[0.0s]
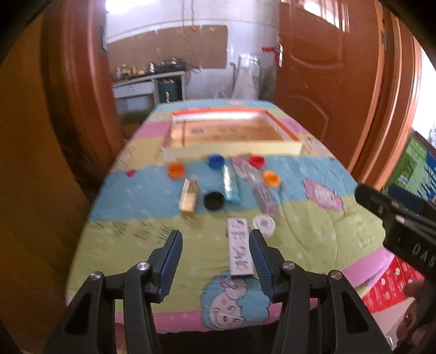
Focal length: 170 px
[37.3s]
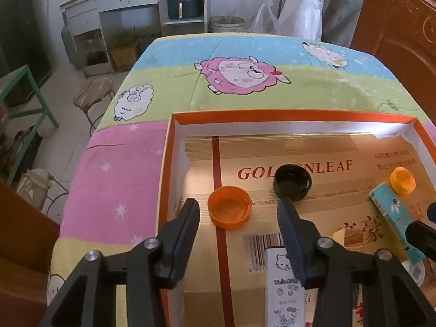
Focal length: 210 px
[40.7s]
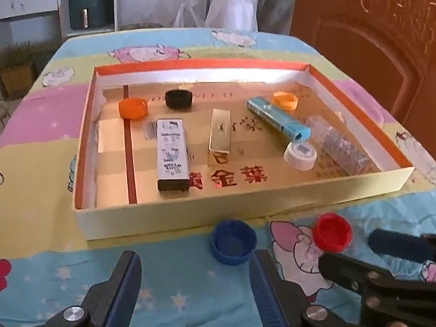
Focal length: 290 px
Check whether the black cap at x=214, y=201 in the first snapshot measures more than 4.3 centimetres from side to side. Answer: No
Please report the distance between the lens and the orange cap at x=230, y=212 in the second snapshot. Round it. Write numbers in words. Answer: Fourteen centimetres
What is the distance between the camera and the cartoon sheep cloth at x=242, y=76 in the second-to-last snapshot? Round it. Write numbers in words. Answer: Twenty-eight centimetres
